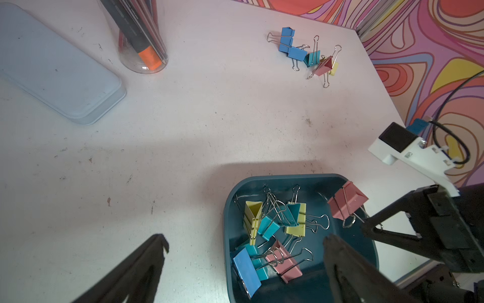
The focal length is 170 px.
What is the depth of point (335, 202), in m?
0.280
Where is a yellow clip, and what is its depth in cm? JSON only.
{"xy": [252, 211], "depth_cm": 24.3}
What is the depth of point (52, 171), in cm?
22.5
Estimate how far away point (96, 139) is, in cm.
25.4
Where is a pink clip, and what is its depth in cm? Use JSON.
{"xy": [350, 198], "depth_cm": 26.2}
